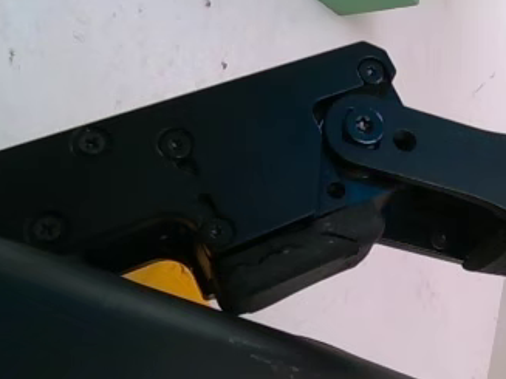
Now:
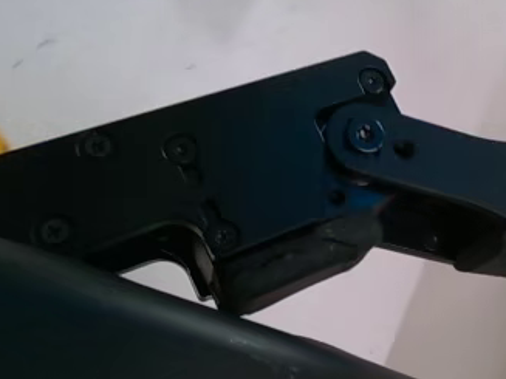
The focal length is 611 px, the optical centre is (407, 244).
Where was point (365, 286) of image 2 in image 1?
[457, 317]
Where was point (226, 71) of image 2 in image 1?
hidden
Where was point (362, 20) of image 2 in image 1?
[420, 56]
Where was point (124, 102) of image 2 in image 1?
hidden
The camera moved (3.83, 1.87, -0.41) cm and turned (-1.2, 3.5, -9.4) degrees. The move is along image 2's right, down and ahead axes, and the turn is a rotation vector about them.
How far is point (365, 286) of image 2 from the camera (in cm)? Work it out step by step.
Match in image 1: (457, 317)
Lens distortion: small
Corrected for the turn = (457, 317) rotated by (1.2, -3.5, 9.4) degrees = (408, 308)
Shift in x = 408 - 365 = 43 px
Pixels from centre = 408 - 407 = 1 px
Depth = (focal length * move right - pixels from centre * move ahead) / shift = (611 * 3.83 - 1 * (-0.41)) / 43 = (2340.13 - (-0.41)) / 43 = 2340.54 / 43 = 54.4 cm
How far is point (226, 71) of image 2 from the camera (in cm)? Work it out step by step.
Match in image 1: hidden, so can't triangulate
Depth: about 31.9 cm
